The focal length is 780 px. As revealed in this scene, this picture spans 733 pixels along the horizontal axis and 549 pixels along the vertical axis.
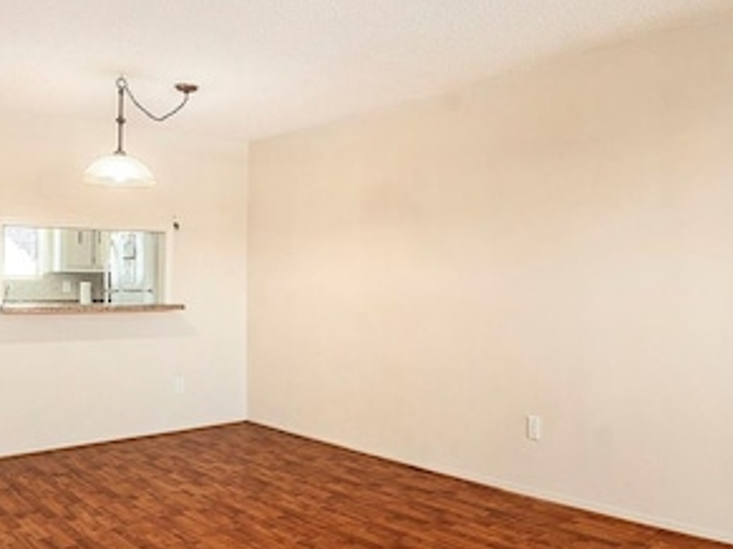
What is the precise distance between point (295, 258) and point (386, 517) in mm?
2787

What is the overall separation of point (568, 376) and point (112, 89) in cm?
335

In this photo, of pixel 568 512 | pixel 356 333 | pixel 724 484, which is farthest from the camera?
pixel 356 333

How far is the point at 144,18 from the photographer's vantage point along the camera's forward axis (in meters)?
3.82

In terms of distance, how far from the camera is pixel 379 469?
521 cm

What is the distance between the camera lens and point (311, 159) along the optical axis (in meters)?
6.27

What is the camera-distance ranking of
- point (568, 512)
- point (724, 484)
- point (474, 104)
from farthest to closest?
point (474, 104) > point (568, 512) > point (724, 484)

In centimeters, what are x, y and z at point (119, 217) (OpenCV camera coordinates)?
(-187, -44, 642)

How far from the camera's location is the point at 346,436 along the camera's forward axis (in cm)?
588

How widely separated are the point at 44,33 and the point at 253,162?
2962 millimetres

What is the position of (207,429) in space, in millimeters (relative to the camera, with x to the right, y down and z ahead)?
(-1274, 1293, 6737)

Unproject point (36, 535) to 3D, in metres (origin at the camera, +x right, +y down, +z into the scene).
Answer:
(-1.57, 1.27, 4.07)

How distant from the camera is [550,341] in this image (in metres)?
4.33

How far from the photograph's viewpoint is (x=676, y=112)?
368cm

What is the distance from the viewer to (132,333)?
21.3 feet

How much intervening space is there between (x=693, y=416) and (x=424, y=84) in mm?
2563

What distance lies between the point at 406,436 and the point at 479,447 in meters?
0.70

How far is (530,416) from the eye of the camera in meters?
4.45

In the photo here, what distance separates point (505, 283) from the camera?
4.61m

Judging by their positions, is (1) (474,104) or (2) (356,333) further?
(2) (356,333)

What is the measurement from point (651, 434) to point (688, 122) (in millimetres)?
1568

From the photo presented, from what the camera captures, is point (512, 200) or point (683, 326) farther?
point (512, 200)

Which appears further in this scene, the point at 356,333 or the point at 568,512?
the point at 356,333
